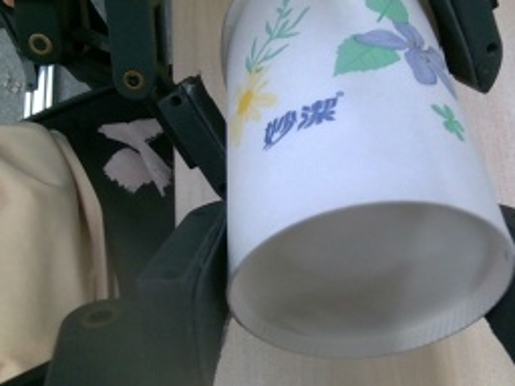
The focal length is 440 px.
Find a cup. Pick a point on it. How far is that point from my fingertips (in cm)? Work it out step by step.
Where the fingertips would meet: pixel (349, 229), depth ~ 11.2 cm
Cup: pixel (373, 256), depth ~ 6.8 cm
Ahead = object depth - fingertip depth = 6.8 - 11.2 = -4.4 cm
Right of the fingertips ~ 0.0 cm
Down from the fingertips ~ 0.2 cm
Straight-line distance = sqrt(ahead**2 + right**2 + down**2) = sqrt((-4.4)**2 + 0.0**2 + 0.2**2) = 4.4 cm
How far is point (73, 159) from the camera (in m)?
0.302
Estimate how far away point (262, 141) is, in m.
0.068
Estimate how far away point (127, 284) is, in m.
0.278
